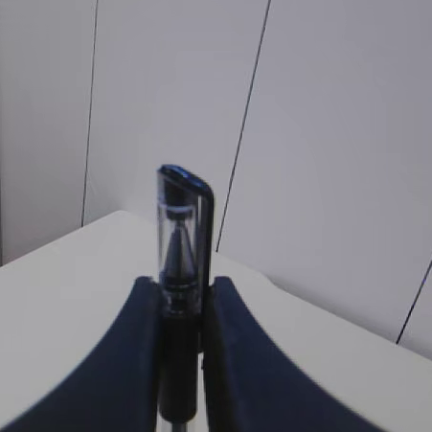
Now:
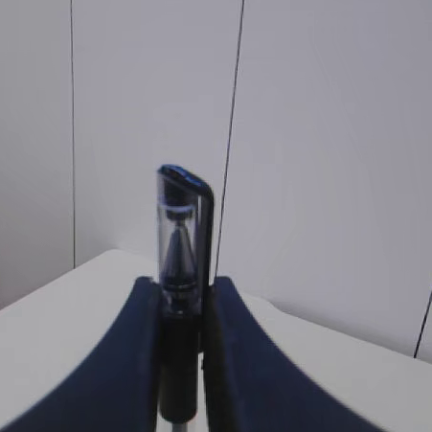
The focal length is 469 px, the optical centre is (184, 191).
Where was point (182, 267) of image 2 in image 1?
moved
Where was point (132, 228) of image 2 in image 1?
[142, 193]
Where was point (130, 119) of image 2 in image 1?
[149, 87]
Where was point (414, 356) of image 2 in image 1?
[397, 342]
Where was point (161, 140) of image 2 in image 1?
[178, 111]
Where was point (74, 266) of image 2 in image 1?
[82, 224]
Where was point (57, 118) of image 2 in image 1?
[77, 77]
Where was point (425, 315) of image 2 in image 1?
[412, 306]
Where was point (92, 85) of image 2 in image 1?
[114, 49]
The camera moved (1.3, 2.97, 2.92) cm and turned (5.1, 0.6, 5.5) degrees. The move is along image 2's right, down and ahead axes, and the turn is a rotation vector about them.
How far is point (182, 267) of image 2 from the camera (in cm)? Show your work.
In image 1: it moved, so can't triangulate
Depth ≈ 10.4 cm
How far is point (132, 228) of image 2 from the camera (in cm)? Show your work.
In image 1: (142, 193)
Lens distortion: small
With the camera's turn undone = (142, 193) rotated by (-5.1, -0.6, -5.5) degrees = (139, 239)
Disparity in y = 239 − 228 = 11 px
Pixels from centre = 239 − 191 = 48 px
Depth = (focal length × move down − pixels from centre × move ahead) / disparity = (469 × 2.97 − 48 × 2.92) / 11 = (1392.93 − 140.16) / 11 = 1252.77 / 11 = 113.9 cm
